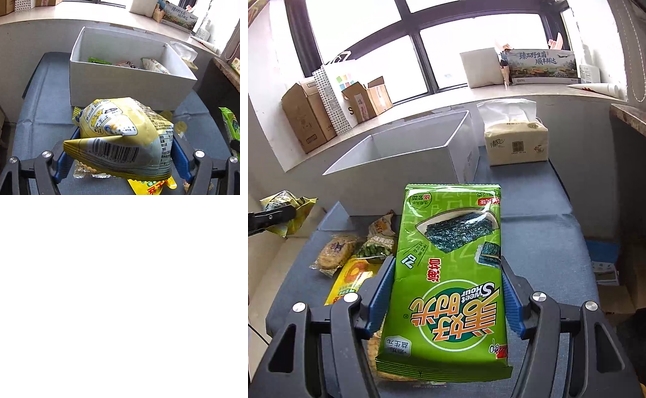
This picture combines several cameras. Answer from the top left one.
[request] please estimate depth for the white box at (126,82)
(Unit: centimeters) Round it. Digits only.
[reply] 25
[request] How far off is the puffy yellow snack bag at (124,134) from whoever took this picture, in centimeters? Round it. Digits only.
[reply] 7
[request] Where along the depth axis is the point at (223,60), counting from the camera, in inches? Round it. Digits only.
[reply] 24
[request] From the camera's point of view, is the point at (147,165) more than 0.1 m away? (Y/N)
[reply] N
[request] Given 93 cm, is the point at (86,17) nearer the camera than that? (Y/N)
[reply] Y
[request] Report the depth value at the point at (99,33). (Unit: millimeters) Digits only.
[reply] 359
